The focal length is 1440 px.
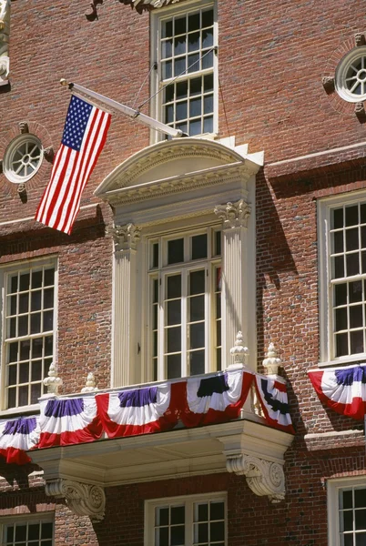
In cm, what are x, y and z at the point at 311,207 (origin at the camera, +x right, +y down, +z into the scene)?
(210, -106, 2344)

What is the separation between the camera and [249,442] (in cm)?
2178

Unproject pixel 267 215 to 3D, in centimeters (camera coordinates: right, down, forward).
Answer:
(140, -96, 2392)

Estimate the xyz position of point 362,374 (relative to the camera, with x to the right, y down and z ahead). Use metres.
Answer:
(2.73, 1.54, 21.77)

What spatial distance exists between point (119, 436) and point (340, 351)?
373 cm

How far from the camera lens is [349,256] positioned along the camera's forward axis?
23.1 m

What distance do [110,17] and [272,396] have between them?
8.65m

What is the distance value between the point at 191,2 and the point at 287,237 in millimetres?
5236

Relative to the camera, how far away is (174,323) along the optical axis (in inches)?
962

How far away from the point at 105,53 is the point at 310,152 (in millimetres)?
5206

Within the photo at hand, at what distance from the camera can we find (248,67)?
81.8ft

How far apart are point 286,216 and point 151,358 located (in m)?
3.37

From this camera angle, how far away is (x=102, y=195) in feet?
83.6

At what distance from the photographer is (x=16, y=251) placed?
2681 cm

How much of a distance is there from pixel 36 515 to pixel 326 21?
389 inches

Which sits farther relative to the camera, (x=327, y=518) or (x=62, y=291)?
(x=62, y=291)

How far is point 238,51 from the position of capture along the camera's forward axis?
82.5 ft

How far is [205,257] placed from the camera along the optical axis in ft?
80.2

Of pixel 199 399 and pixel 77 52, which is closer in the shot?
pixel 199 399

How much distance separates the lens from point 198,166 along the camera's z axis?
2461cm

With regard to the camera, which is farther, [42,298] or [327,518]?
[42,298]
